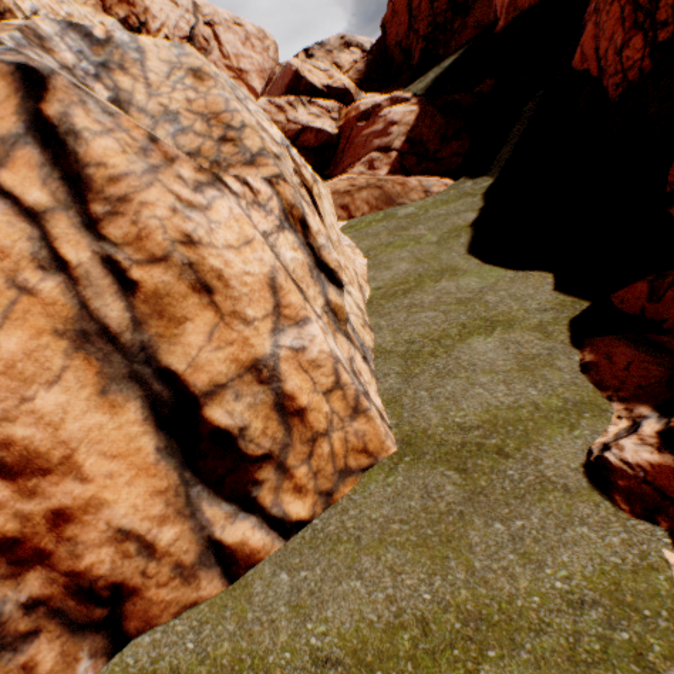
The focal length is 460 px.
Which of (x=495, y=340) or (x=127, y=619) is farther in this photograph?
(x=495, y=340)

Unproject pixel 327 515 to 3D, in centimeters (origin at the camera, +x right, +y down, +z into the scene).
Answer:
(-15, 274, 674)

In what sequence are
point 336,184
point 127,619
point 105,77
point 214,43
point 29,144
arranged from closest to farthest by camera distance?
point 127,619, point 29,144, point 105,77, point 336,184, point 214,43

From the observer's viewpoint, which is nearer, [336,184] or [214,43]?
[336,184]

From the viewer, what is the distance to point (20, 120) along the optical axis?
5879mm

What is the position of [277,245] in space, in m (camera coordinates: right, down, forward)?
(-1.08, -1.60, 8.21)

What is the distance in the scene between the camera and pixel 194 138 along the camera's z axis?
28.6ft

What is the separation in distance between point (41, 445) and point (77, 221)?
2956 mm

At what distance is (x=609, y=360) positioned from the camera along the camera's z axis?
8.48 m

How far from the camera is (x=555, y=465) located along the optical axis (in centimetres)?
685

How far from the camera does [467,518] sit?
635cm

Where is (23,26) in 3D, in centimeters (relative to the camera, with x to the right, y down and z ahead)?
(-516, -506, 756)

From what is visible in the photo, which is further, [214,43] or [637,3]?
[214,43]

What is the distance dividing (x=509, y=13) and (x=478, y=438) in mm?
30535

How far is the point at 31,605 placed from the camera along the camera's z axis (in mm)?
4697

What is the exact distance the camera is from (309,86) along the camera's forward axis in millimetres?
30393

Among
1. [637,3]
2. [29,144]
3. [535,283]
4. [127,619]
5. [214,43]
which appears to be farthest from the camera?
[214,43]

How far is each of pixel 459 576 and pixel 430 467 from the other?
1856 millimetres

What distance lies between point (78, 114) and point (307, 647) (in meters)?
7.48

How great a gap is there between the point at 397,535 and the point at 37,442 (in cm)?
482

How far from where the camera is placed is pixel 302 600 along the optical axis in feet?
18.4

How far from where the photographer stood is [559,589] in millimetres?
5347

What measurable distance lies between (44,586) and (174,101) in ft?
27.5
